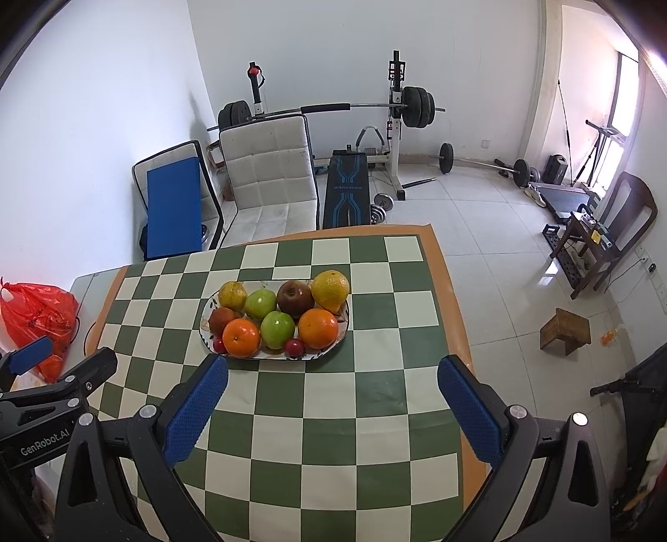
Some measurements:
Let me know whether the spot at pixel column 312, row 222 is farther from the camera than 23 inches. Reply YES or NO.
YES
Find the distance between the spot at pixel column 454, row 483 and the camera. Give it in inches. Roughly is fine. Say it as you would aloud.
eleven inches
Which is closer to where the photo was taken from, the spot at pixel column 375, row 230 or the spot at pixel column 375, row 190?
the spot at pixel column 375, row 230
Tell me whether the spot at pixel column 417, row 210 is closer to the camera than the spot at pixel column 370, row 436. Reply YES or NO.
NO
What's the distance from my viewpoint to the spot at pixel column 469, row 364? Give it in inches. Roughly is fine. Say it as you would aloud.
fifteen inches
